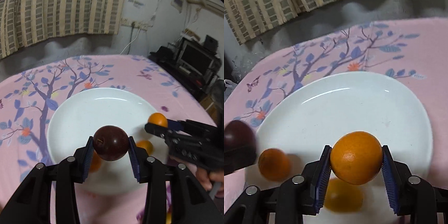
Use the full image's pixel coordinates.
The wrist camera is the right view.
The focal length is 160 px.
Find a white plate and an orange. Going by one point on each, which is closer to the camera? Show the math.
White plate: pixel (350, 101), depth ≈ 24.8 cm
Orange: pixel (355, 157), depth ≈ 9.6 cm
Depths: 9.6 < 24.8
Closer: orange
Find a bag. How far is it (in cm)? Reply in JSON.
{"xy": [224, 96], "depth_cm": 91.5}
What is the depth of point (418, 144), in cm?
15.4
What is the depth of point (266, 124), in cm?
24.2
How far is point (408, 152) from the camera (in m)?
0.164
